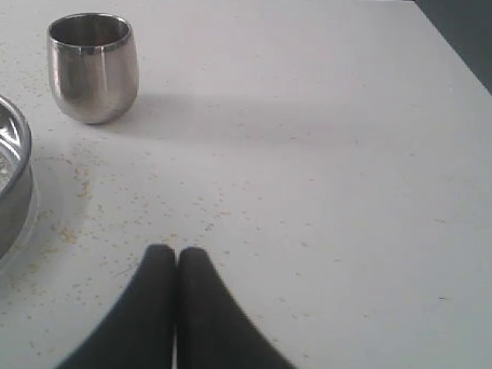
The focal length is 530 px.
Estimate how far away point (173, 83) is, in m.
0.507
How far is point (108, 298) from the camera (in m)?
0.307
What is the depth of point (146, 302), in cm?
8.9
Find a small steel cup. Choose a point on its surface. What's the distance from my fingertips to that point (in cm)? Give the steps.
Where the fingertips would meet: at (174, 284), depth ≈ 12.0 cm
Small steel cup: at (93, 53), depth ≈ 40.2 cm
Ahead = object depth - fingertip depth = 40.2 - 12.0 = 28.2 cm
Right of the fingertips ≈ -6.2 cm
Down from the fingertips ≈ -10.0 cm
Distance = √(ahead² + right² + down²) = √(28.2² + (-6.2)² + (-10.0)²) = 30.6 cm
